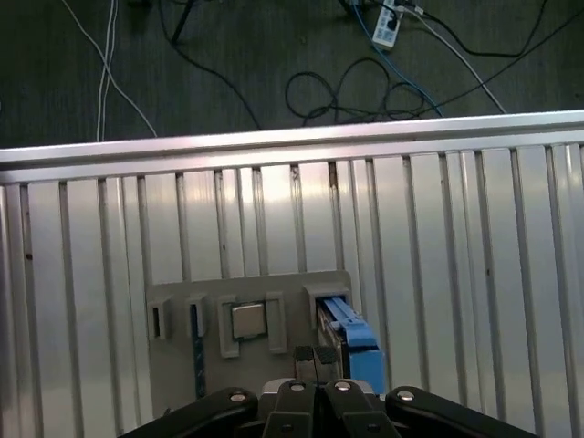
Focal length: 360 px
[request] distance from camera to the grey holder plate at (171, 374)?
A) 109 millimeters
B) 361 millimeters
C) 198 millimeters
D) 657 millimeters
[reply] B)
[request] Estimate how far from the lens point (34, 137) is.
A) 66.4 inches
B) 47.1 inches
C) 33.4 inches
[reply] B)
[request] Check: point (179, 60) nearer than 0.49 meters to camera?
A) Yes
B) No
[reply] B)
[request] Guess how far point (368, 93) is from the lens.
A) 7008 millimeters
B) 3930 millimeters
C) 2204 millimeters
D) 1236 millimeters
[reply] D)
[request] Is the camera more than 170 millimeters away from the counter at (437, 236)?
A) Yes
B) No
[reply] A)
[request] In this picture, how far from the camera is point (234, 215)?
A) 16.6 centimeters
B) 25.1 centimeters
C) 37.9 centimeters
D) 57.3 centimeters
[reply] C)
